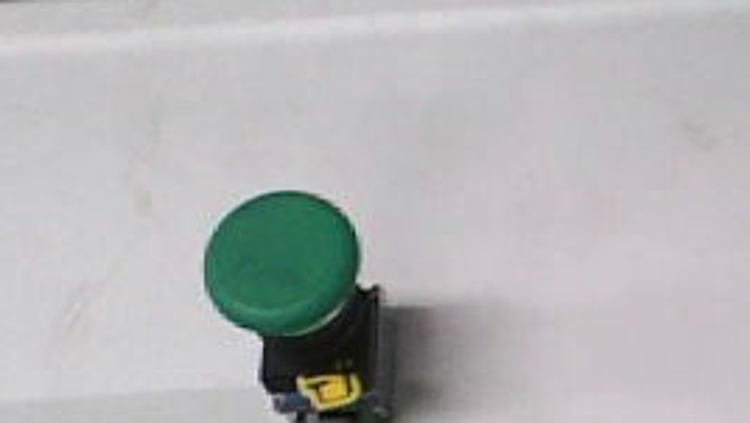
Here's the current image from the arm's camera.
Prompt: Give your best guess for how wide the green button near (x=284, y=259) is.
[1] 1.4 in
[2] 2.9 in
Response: [1] 1.4 in

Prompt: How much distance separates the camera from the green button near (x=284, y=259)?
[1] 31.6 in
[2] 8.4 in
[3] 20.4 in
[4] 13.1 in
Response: [4] 13.1 in

